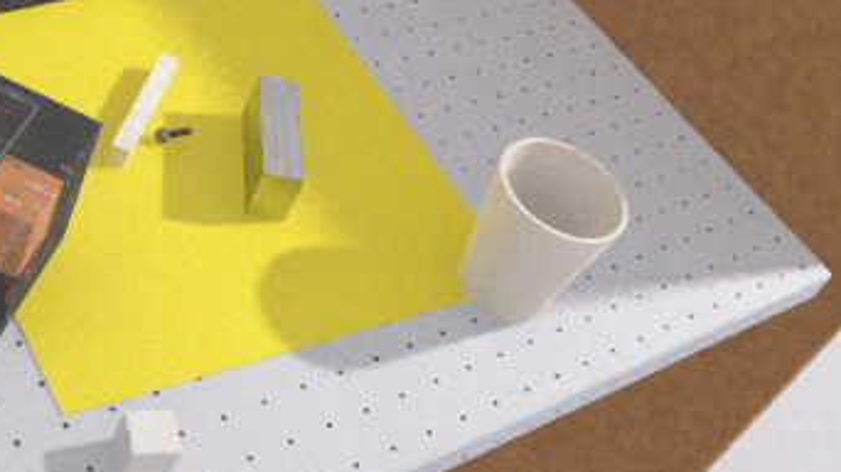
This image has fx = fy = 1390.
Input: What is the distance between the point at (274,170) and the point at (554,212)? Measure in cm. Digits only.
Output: 18
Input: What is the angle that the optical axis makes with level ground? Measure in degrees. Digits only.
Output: 42
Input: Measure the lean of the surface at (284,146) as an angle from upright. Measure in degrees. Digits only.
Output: 90
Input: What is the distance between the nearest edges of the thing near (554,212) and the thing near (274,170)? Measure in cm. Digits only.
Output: 11
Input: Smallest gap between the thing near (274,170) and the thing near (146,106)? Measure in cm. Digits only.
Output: 5
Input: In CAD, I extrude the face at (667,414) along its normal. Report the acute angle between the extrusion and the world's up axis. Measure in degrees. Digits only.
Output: 90
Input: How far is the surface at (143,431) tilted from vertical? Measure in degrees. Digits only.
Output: 89
